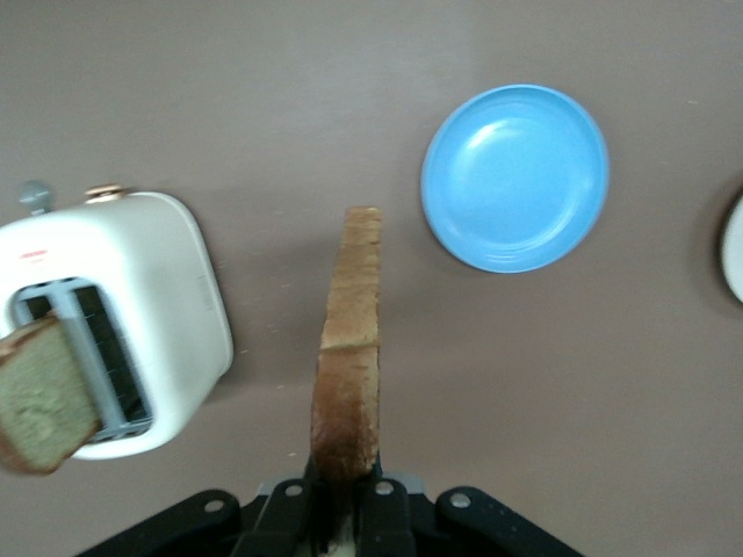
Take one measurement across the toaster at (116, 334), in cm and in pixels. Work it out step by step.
Physical size ≈ 21.7 cm
Edge pixels: (74, 207), (154, 447)
Apparent size = √((154 − 74)² + (447 − 207)²) = 253 px
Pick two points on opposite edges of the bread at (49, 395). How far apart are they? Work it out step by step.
Physical size ≈ 12.3 cm
Edge pixels: (49, 316), (49, 472)
Apparent size = 472 − 316 = 156 px
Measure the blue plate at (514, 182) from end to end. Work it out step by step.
Physical size ≈ 19.8 cm
Edge pixels: (514, 85), (514, 272)
Apparent size = 272 − 85 = 187 px
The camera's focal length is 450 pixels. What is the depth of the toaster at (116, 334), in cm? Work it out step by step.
Distance from the camera = focal length × physical size ÷ apparent size = 450 × 21.7 ÷ 253 = 38.6 cm
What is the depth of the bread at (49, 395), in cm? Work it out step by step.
Distance from the camera = focal length × physical size ÷ apparent size = 450 × 12.3 ÷ 156 = 35.5 cm
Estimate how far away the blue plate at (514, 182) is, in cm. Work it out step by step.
Distance from the camera = focal length × physical size ÷ apparent size = 450 × 19.8 ÷ 187 = 47.6 cm
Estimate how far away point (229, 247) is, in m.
0.515
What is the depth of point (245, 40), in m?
0.456
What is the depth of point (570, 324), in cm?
55.1
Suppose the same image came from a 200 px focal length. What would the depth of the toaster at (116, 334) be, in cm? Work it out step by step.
Distance from the camera = focal length × physical size ÷ apparent size = 200 × 21.7 ÷ 253 = 17.2 cm
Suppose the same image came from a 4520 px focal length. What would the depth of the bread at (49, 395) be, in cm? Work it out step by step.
Distance from the camera = focal length × physical size ÷ apparent size = 4520 × 12.3 ÷ 156 = 356.4 cm
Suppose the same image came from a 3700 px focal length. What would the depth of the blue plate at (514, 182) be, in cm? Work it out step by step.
Distance from the camera = focal length × physical size ÷ apparent size = 3700 × 19.8 ÷ 187 = 391.8 cm
